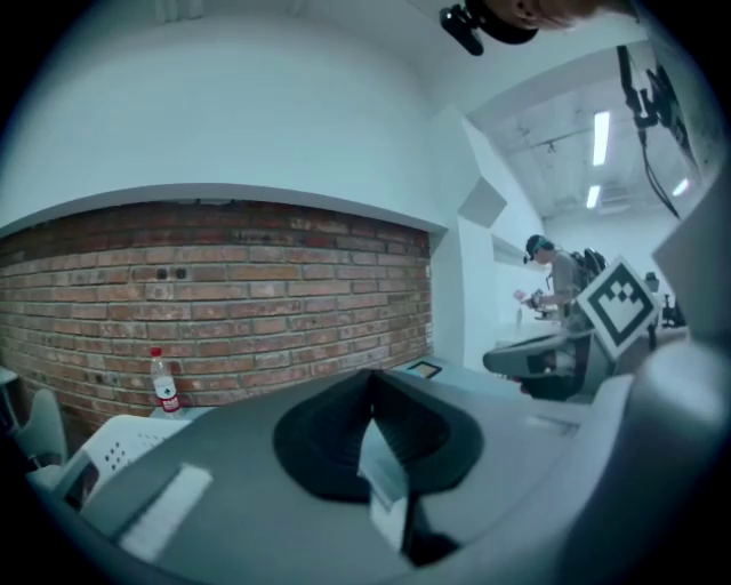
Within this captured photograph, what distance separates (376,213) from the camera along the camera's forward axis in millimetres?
624

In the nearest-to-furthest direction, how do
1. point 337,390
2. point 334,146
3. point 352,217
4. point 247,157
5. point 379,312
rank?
point 337,390 → point 247,157 → point 334,146 → point 352,217 → point 379,312

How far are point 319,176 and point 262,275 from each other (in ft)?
1.184

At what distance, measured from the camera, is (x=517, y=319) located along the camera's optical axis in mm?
1304

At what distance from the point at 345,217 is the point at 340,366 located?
1.932 feet

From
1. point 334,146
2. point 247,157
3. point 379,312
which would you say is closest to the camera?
point 247,157

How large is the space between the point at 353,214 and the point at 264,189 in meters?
0.362

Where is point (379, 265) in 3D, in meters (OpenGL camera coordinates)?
(0.054, 0.095, -0.741)

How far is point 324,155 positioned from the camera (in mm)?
469

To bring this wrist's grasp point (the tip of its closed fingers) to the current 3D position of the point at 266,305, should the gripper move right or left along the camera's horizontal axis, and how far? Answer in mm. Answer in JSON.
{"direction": "left", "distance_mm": 335}

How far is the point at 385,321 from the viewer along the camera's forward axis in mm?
748

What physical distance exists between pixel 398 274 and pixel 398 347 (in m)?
0.345

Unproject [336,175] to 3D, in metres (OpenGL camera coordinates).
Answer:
(-0.099, 0.359, -0.491)

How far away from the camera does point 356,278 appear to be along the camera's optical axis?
0.682 meters

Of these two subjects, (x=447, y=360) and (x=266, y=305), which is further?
(x=447, y=360)

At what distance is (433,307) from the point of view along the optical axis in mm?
906

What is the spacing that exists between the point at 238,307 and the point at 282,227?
30.2 centimetres

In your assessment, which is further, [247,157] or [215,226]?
[215,226]

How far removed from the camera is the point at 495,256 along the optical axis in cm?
138.8

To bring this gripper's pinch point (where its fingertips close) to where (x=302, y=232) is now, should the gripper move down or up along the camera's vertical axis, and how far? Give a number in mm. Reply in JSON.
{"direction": "up", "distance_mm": 248}

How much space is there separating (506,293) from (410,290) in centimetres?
141.9

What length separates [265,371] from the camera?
49.6 centimetres

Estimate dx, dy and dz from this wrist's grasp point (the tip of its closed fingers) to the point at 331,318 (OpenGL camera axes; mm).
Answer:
(-140, -61, -515)

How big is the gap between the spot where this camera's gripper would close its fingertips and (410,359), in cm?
80.3

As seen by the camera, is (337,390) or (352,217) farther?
(352,217)

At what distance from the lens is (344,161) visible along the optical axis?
1.652ft

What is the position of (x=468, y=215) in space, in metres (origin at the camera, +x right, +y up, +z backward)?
(0.531, 0.378, -0.790)
